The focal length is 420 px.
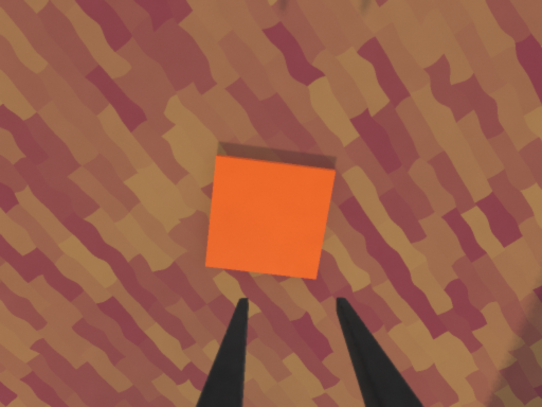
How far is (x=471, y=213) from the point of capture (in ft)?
0.689

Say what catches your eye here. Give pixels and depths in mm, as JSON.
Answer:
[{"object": "tile", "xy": [268, 216], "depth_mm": 204}]

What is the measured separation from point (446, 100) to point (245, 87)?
93mm

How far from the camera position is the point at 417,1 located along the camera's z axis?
0.182 metres

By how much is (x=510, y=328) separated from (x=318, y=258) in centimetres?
11.6

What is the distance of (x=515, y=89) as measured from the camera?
193 millimetres

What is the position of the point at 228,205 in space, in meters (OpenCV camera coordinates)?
(-0.021, 0.001, 0.203)

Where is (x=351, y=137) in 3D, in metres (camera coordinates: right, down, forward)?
(0.038, -0.031, 0.198)

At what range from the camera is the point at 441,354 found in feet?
0.766

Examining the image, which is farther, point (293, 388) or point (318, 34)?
point (293, 388)

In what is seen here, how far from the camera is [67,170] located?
201 millimetres

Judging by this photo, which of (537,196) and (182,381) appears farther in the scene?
(182,381)

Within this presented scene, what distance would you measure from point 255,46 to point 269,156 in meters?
0.050

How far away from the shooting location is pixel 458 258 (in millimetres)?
217

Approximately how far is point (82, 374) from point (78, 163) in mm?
120

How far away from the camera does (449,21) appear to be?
0.605ft

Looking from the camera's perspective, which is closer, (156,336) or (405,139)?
(405,139)

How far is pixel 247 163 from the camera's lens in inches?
7.75
